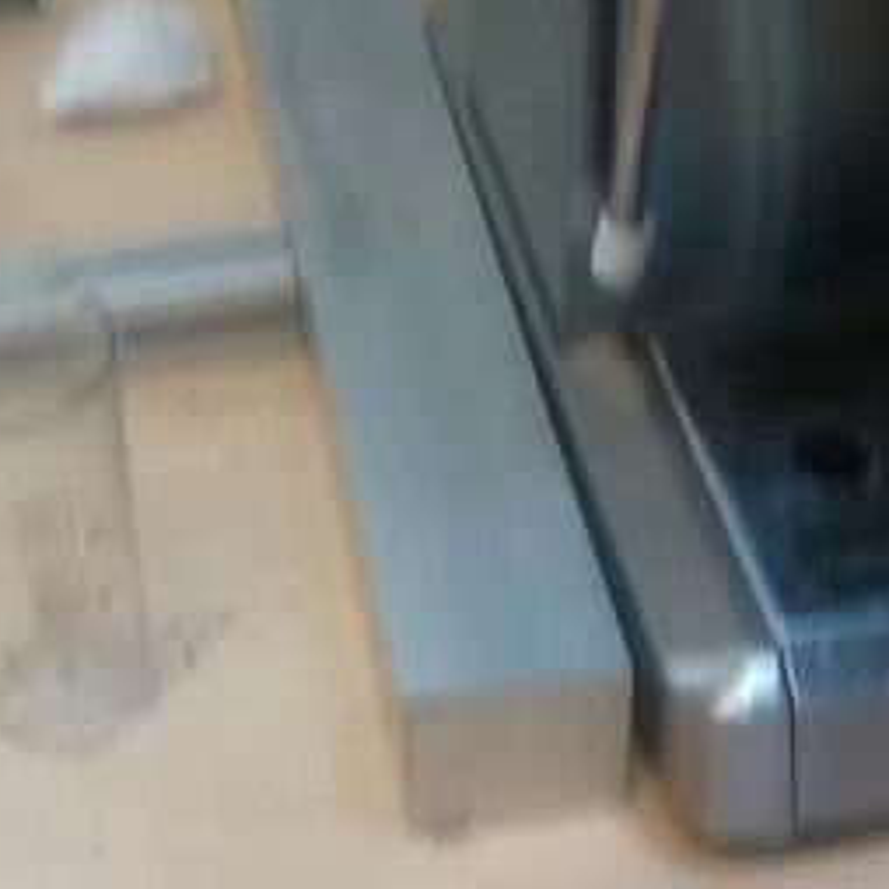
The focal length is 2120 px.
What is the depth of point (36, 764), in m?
0.518
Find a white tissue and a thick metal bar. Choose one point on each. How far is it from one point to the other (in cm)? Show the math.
White tissue: at (134, 61), depth ≈ 69.2 cm
Thick metal bar: at (491, 610), depth ≈ 47.0 cm
Difference across the image ≈ 20.6 cm
Depth difference = 69.2 − 47.0 = 22.2 cm
Total distance = √(difference across the image² + depth difference²) = √(20.6² + 22.2²) = 30.3 cm
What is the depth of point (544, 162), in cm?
53.0
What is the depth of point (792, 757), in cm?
45.3
